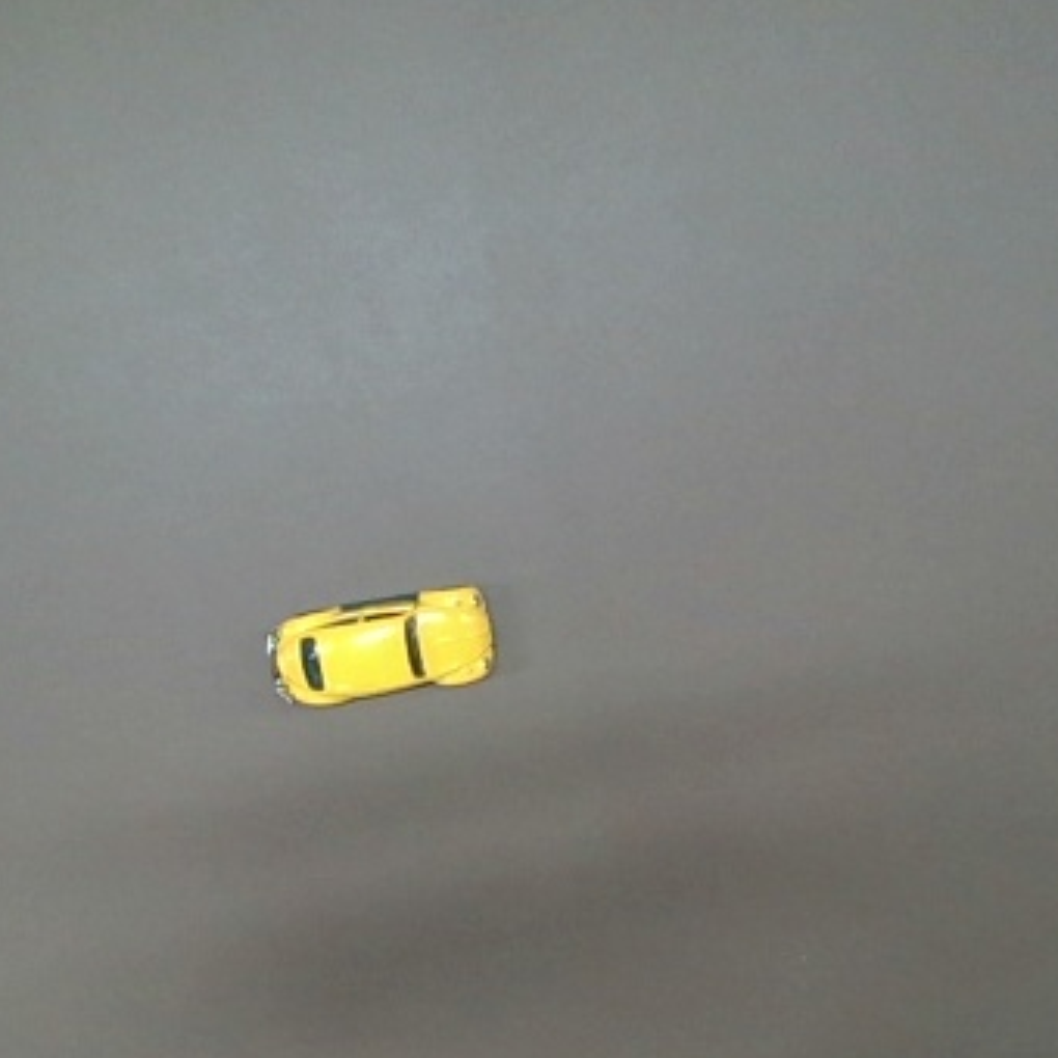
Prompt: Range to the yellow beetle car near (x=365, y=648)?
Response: Roughly 57.8 cm.

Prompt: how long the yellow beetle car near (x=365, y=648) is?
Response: Roughly 10.6 cm.

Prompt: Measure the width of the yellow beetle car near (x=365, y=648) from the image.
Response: Roughly 4.6 cm.

